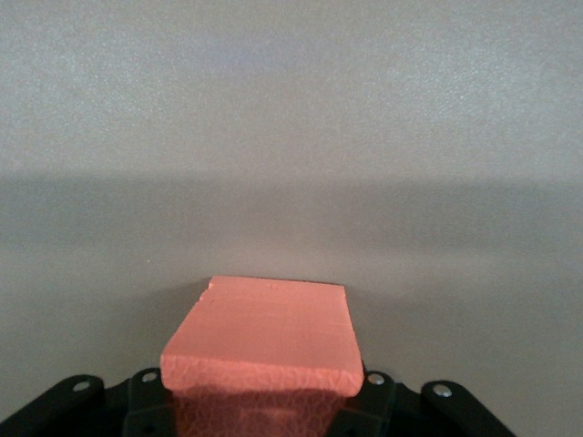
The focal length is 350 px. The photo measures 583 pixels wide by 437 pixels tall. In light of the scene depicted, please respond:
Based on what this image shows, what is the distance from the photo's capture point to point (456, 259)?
15.8cm

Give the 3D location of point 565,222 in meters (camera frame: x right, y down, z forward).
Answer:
(0.120, 0.000, 0.155)

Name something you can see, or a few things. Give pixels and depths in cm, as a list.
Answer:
- matte orange foam cube [264,341]: 11.2 cm

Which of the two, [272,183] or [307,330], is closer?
[307,330]

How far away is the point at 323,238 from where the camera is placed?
155 mm

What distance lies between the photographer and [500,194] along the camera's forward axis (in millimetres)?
152

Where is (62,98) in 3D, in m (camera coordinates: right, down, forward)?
(-0.093, -0.050, 0.140)

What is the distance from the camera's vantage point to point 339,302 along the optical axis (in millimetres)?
142

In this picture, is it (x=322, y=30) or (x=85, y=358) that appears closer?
(x=322, y=30)

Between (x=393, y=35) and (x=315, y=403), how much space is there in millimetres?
135

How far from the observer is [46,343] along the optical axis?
6.42 inches

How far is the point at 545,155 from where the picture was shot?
0.15 meters

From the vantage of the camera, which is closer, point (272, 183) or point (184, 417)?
point (184, 417)

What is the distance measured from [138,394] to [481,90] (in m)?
0.17

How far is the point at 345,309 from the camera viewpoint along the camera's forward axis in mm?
138

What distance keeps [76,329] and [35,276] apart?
0.098 feet

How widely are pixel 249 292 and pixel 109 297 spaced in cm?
6.7

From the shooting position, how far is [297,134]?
0.14 metres
